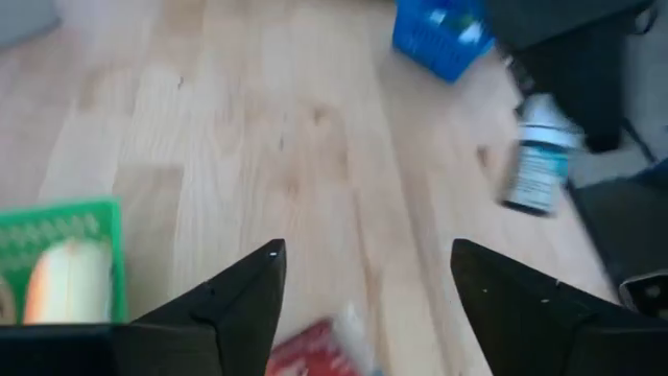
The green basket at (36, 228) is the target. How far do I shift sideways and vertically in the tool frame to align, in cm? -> Left: 17.6 centimeters; down: 2.7 centimeters.
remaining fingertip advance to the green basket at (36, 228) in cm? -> Approx. 6.9 centimeters.
